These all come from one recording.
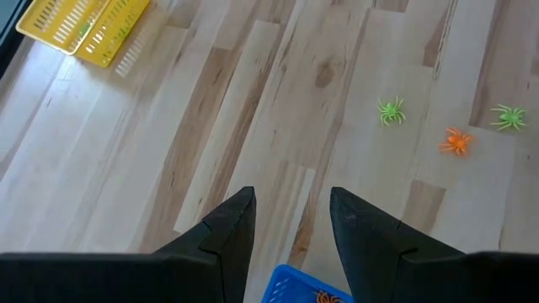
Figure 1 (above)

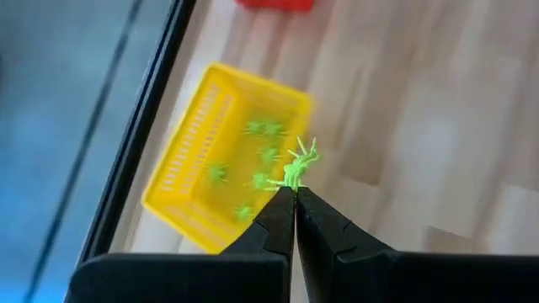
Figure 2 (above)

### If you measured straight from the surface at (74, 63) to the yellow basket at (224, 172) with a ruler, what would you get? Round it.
Best guess: 1.92 m.

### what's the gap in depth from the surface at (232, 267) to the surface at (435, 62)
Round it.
Around 0.21 m, I think.

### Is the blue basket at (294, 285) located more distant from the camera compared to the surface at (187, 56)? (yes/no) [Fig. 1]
no

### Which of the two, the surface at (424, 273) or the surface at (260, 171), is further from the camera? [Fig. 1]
Looks like the surface at (260, 171).

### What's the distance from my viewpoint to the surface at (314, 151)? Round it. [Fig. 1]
The surface at (314, 151) sits about 0.30 m away.

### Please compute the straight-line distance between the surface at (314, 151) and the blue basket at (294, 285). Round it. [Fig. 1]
I'd say 0.14 m.

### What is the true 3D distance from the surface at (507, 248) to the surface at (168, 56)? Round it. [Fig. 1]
Around 0.43 m.

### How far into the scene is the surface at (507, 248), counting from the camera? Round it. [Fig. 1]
0.24 m, roughly.

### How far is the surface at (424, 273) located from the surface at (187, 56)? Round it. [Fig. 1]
About 0.37 m, straight-line.

